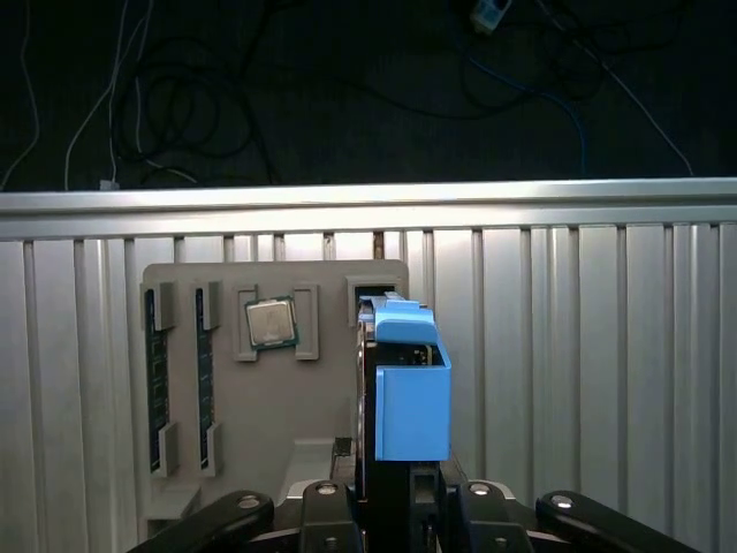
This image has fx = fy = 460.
sensor-to-disk at (411, 398) distance:
11 cm
range to the spot at (488, 46):
119 cm
deeper object, the spot at (91, 379) vs the spot at (243, 181):
the spot at (243, 181)
farther item, the grey holder at (276, 426) vs the spot at (538, 131):
the spot at (538, 131)
nearest pick (the spot at (665, 492), the spot at (54, 188)):
the spot at (665, 492)
